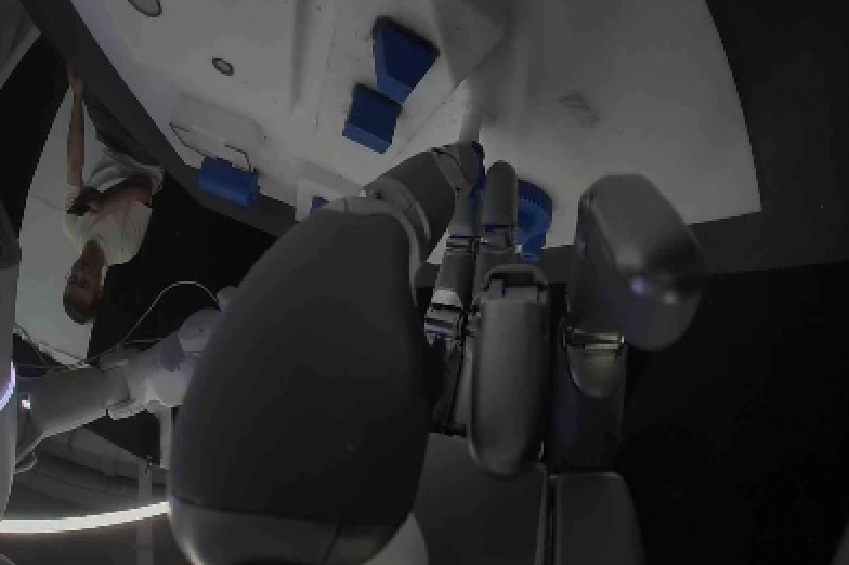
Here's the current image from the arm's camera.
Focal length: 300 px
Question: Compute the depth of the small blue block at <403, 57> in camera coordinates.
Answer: Looks like 91 mm.

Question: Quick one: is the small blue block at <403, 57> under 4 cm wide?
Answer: Yes.

